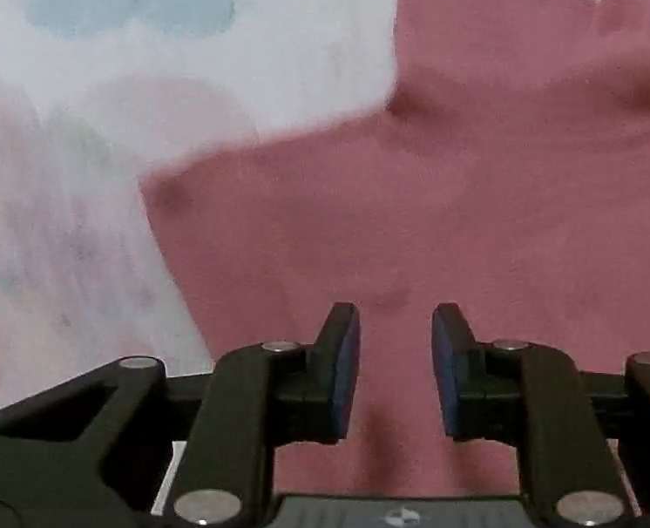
> Relative to the camera, is point (306, 376) farther off than point (167, 346)?
No
> I need to know: is point (380, 452) over 0.3 m from the camera?
No
> depth of point (476, 287) relative to point (626, 389), how much more
[m] A rough figure will do. Leave out the unit.
0.15
> More than 0.6 m between the camera and point (444, 101)?
No
